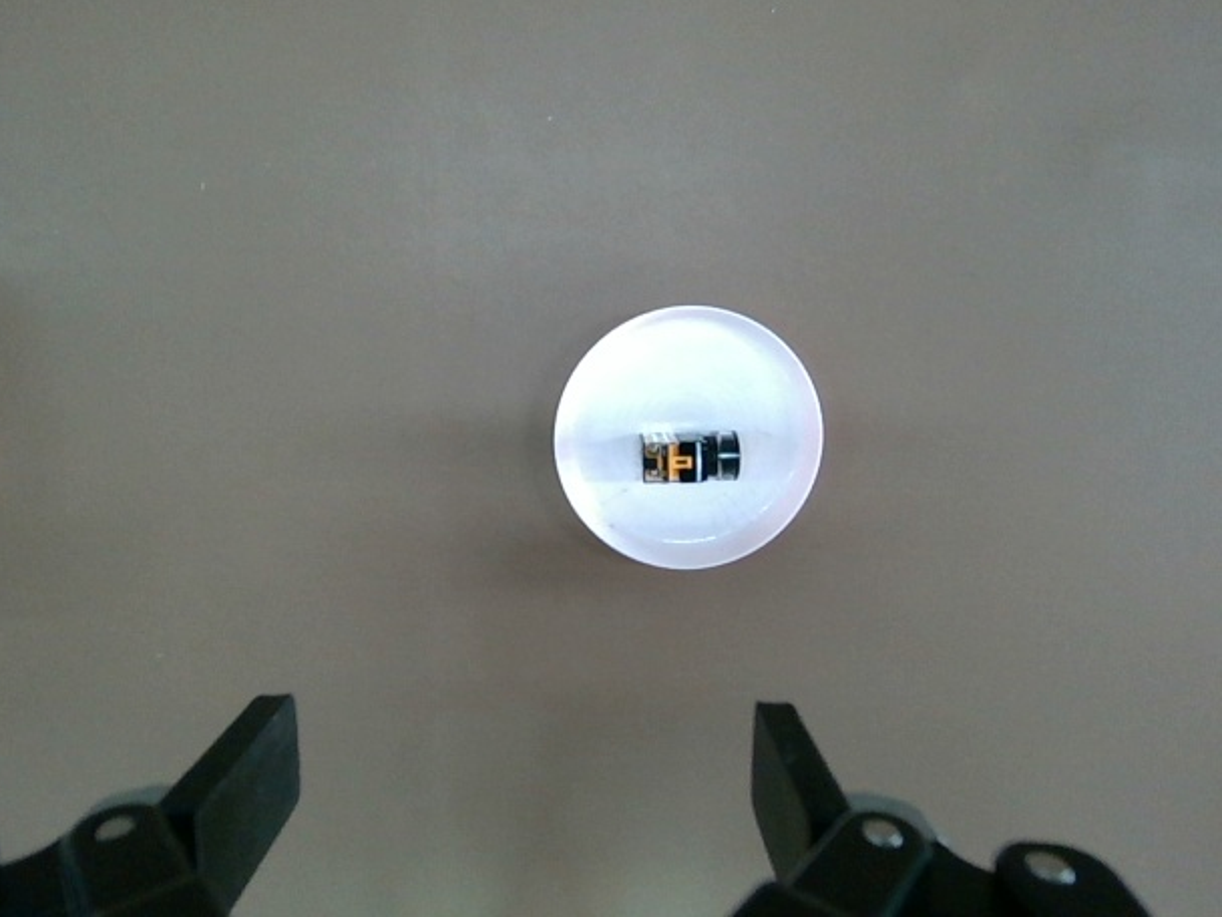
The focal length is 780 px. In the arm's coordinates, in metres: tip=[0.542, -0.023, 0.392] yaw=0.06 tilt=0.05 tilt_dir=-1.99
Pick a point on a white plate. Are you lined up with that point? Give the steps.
White plate: at (680, 369)
Going straight down, the gripper lands at: (575, 434)
Error right in the image ~ 0.073 m
Error up in the image ~ 0.045 m
Image right, in the arm's axes = (cos(yaw), sin(yaw)) = (cos(0.06), sin(0.06)) = (0.998, 0.060)
Image up, in the arm's axes = (-sin(yaw), cos(yaw)) = (-0.060, 0.998)
Move = error right * image right + error up * image up = 0.073 * (0.998, 0.060) + 0.045 * (-0.060, 0.998) = (0.070, 0.049) m
Target = tip + move = (0.542, -0.023) + (0.070, 0.049) = (0.612, 0.026) m
Length of the move = sqrt(0.070**2 + 0.049**2) = 0.085 m
Lined up (within 0.02 m)? 0.085 >= 0.02, so no
